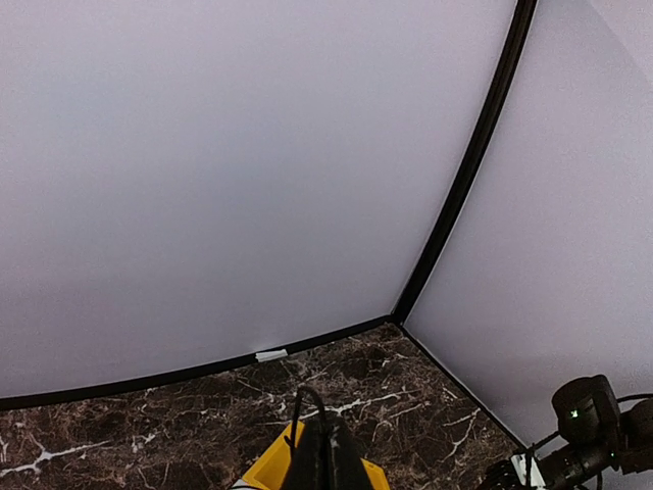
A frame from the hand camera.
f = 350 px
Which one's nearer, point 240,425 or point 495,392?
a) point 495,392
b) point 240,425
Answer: b
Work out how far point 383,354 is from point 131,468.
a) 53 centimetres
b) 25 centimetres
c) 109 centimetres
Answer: a
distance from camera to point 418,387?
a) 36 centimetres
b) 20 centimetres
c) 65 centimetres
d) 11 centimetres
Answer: c
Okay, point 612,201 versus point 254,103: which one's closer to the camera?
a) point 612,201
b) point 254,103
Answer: b
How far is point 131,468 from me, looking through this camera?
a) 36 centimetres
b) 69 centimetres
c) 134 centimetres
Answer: a
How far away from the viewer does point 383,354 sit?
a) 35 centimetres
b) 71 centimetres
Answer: b
